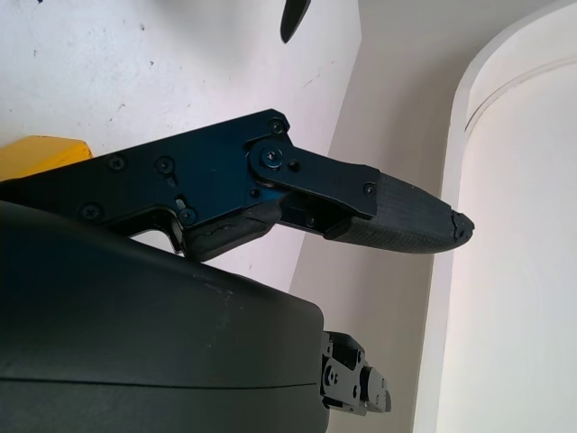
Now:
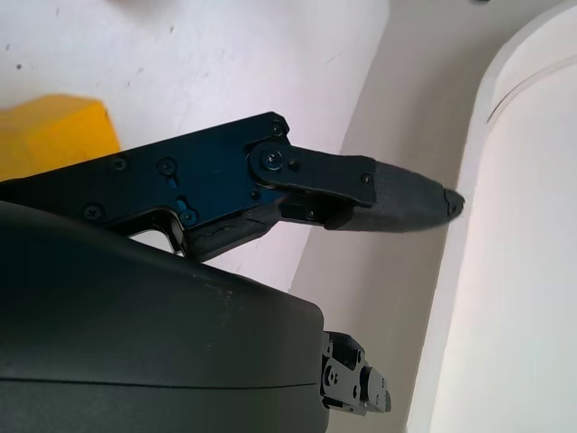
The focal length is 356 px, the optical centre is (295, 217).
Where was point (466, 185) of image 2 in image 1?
[449, 192]
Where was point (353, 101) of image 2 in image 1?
[334, 119]
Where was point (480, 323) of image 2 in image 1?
[475, 330]
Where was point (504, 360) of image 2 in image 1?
[502, 366]
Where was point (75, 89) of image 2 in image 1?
[56, 130]
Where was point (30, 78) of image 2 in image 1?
[8, 122]
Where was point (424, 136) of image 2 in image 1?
[405, 149]
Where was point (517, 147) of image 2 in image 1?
[496, 154]
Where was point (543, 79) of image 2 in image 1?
[513, 88]
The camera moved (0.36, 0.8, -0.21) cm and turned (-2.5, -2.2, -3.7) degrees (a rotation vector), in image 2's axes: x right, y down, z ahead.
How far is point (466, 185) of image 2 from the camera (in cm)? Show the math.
In image 1: (449, 192)
Lens distortion: small
With the camera's turn undone = (449, 192) rotated by (2.5, 2.2, 3.7) degrees = (468, 186)
Shift in x = 468 - 466 = 2 px, too small to triangulate
Depth by eye ≈ 69.1 cm
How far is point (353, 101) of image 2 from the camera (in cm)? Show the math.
In image 1: (334, 119)
Lens distortion: small
With the camera's turn undone = (334, 119) rotated by (2.5, 2.2, 3.7) degrees = (355, 105)
Shift in y = 105 - 101 = 4 px, too small to triangulate
Depth by eye ≈ 78.7 cm
